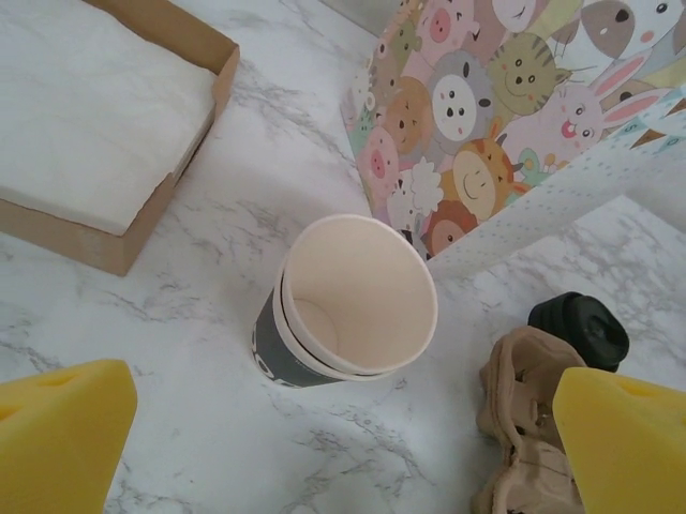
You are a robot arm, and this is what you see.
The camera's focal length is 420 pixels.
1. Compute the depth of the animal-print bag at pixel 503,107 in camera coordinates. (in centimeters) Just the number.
27.1
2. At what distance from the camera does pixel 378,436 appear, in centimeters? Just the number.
32.0
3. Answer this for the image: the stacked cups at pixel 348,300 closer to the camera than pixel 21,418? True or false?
false
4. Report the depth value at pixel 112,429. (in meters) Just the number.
0.087
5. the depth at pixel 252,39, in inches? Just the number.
17.6
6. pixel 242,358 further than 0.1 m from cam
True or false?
true
